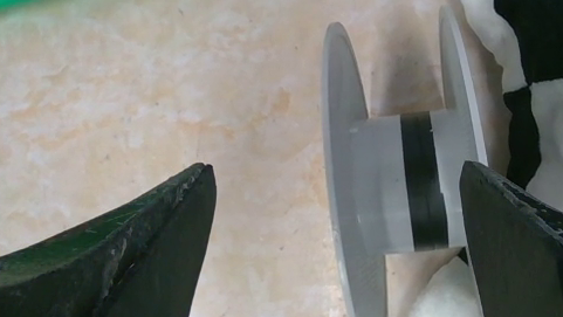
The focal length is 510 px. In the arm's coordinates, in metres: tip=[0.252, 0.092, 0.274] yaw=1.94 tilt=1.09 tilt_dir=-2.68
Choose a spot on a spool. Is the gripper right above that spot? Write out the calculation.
Spool: pixel (396, 156)
Spot straight below the gripper: (376, 188)
Gap right in the image ≈ 0.011 m
Gap up in the image ≈ 0.016 m
Image right, in the arm's axes = (cos(yaw), sin(yaw)) = (cos(1.94), sin(1.94)) = (-0.361, 0.933)
Image up, in the arm's axes = (-sin(yaw), cos(yaw)) = (-0.933, -0.361)
Move = gap right × image right + gap up × image up = 0.011 × (-0.361, 0.933) + 0.016 × (-0.933, -0.361) = (-0.019, 0.004) m
Goal = tip + move = (0.252, 0.092) + (-0.019, 0.004) = (0.233, 0.096) m
Distance to move = √((-0.019)² + 0.004²) = 0.019 m
Lined up (within 0.02 m)? 0.019 < 0.02, so yes
